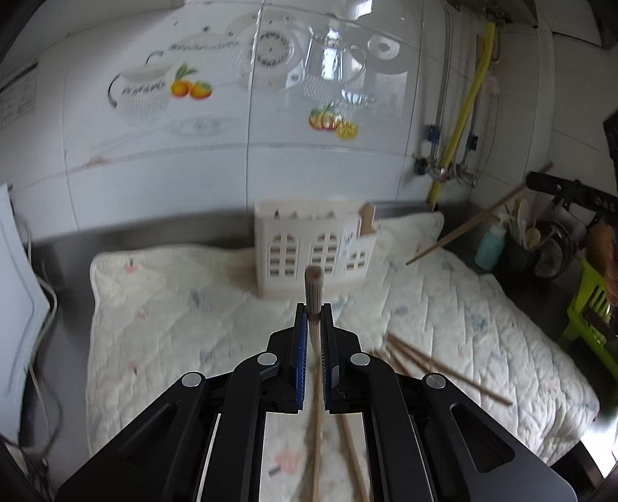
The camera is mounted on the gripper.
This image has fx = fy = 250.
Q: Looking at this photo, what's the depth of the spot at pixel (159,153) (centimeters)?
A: Approximately 30.5 cm.
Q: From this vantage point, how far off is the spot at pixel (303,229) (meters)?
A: Approximately 0.332 m.
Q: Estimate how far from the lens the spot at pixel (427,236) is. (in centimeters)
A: Approximately 58.8 cm.
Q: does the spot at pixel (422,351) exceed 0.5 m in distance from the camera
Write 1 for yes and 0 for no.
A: 0
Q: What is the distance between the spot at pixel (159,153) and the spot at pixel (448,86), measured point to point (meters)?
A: Approximately 0.620 m.
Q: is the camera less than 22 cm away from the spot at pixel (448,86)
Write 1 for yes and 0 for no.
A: 0
